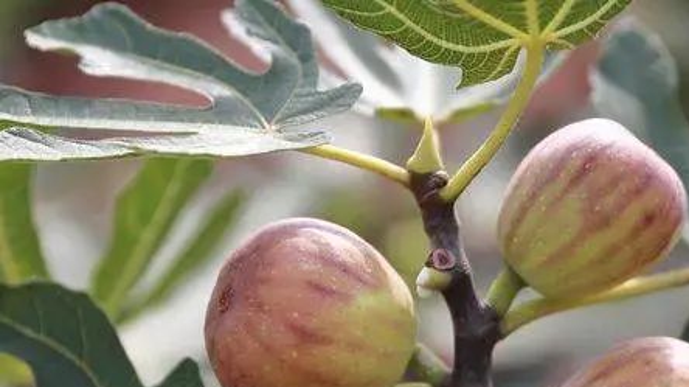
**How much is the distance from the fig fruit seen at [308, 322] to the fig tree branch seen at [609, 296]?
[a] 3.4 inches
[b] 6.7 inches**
[a]

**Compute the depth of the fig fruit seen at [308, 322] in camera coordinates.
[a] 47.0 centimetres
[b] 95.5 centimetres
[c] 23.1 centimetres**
[a]

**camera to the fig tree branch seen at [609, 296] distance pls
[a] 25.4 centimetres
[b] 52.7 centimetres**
[b]

